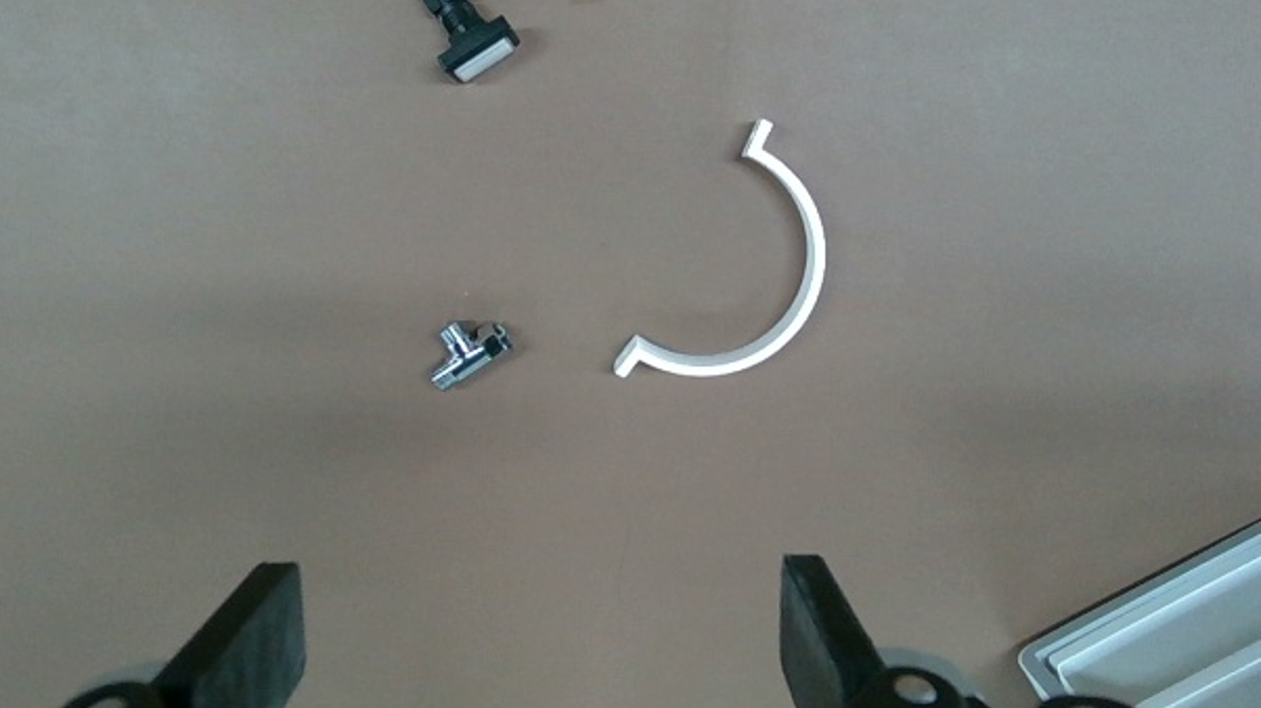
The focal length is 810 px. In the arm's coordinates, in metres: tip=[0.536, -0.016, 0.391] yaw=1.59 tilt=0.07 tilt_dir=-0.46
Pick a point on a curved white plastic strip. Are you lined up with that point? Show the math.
Curved white plastic strip: at (639, 350)
Going straight down, the gripper lands at: (600, 275)
Offset right in the picture ≈ 0.026 m
Offset up in the picture ≈ -0.050 m
Picture right, in the arm's axes = (cos(yaw), sin(yaw)) = (cos(1.59), sin(1.59)) = (-0.019, 1.000)
Picture up, in the arm's axes = (-sin(yaw), cos(yaw)) = (-1.000, -0.019)
Move = offset right · picture right + offset up · picture up = 0.026 · (-0.019, 1.000) + (-0.050) · (-1.000, -0.019) = (0.050, 0.027) m
Goal = tip + move = (0.536, -0.016) + (0.050, 0.027) = (0.586, 0.011) m
Length of the move = √(0.050² + 0.027²) = 0.057 m
Lined up (within 0.02 m)? 0.057 ≥ 0.02, so no
